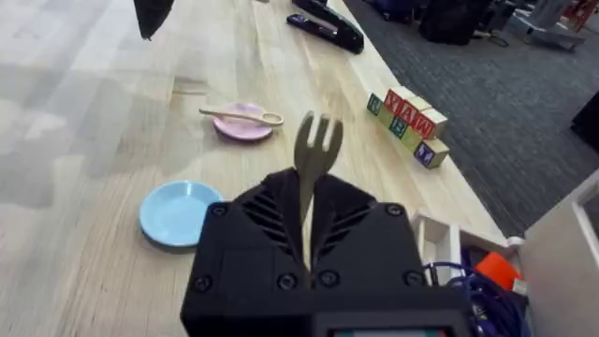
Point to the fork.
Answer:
(315, 159)

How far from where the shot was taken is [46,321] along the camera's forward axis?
0.245 meters

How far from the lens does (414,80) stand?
2.674 metres

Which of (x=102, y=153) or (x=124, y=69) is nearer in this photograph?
(x=102, y=153)

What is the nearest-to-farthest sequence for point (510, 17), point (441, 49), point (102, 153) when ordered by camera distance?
1. point (102, 153)
2. point (441, 49)
3. point (510, 17)

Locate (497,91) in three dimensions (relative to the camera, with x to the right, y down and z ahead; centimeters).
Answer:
(162.1, -60.6, 286.3)

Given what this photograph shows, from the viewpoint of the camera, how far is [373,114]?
0.560 meters

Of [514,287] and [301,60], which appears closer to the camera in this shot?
[514,287]

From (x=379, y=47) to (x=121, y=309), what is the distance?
312.3 centimetres

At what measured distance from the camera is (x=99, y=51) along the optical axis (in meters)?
0.523

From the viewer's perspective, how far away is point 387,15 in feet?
12.120

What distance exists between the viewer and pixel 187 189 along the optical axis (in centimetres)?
35.5

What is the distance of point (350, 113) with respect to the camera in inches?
21.66

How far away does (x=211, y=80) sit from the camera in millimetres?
535

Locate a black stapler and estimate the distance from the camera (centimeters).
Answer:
[328,23], 73.2 centimeters

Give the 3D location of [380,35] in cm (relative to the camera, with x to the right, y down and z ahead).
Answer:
(73.6, -123.6, 328.7)

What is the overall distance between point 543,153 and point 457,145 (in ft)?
2.158

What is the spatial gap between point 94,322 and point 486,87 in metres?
3.218

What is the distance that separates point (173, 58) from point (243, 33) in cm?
18.5
